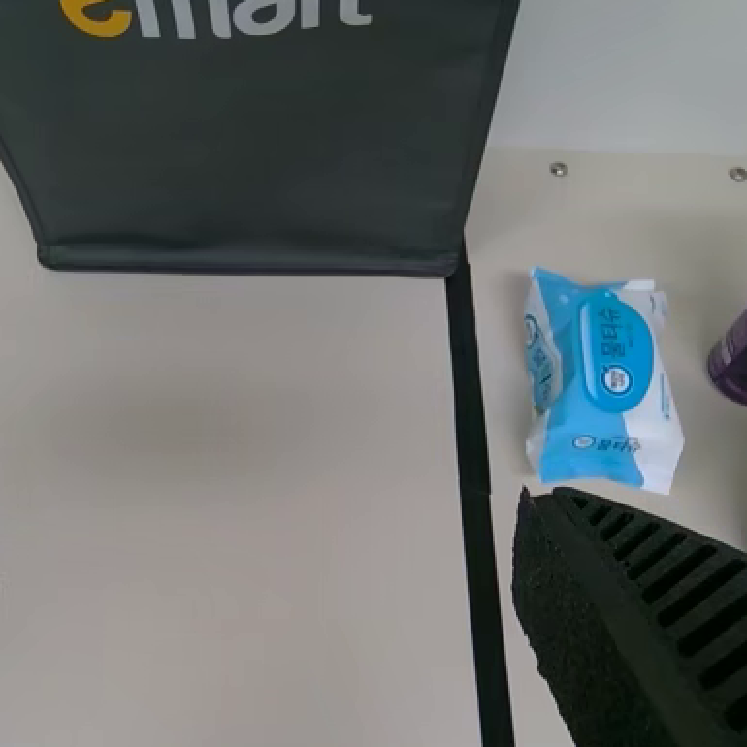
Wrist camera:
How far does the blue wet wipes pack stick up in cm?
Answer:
The blue wet wipes pack rises 6.1 centimeters from the work surface.
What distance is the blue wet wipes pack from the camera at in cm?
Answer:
In camera coordinates, the blue wet wipes pack has a depth of 44.1 centimeters.
